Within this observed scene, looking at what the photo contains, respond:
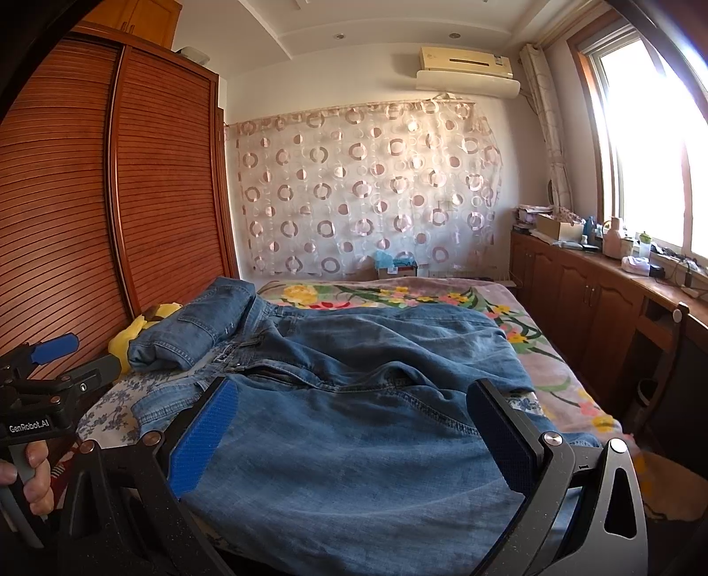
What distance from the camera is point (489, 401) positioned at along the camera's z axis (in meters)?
0.094

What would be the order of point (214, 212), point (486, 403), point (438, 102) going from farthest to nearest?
point (438, 102) → point (214, 212) → point (486, 403)

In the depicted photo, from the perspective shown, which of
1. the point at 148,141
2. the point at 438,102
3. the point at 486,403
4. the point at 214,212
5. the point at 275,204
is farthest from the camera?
the point at 275,204

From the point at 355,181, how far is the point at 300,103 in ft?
2.576

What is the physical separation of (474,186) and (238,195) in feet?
6.089

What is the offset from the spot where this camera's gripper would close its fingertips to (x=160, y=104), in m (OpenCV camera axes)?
(-0.734, -0.779, 0.538)

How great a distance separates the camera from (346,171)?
1.908 meters

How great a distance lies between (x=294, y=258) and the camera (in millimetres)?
2226

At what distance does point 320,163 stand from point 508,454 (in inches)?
84.50

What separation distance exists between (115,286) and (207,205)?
0.626 m

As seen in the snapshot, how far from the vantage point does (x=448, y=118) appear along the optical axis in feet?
5.354

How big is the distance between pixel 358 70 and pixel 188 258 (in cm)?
179.0

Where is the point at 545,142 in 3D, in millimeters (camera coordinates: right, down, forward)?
(1477, -1224, 1531)

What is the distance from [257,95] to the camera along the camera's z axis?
5.664 ft

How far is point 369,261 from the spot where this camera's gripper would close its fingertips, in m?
2.035

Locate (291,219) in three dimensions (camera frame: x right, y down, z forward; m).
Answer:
(-0.487, -0.638, 2.105)

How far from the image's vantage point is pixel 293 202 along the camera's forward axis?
80.86 inches

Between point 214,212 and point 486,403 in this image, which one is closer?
point 486,403

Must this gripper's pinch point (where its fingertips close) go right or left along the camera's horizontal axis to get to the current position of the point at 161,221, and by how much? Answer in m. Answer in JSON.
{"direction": "left", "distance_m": 0.706}

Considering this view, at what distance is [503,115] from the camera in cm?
153.3

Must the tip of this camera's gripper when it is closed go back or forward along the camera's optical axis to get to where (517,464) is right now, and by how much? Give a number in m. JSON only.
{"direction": "back", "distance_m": 0.062}

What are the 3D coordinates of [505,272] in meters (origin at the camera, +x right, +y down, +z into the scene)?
(1.181, -0.227, 1.971)

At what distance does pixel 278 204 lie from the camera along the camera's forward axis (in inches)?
81.57

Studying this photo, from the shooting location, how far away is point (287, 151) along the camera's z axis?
189.4 cm

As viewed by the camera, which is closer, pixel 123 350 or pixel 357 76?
pixel 123 350

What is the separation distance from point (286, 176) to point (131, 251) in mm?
1530

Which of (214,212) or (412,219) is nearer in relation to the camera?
(214,212)
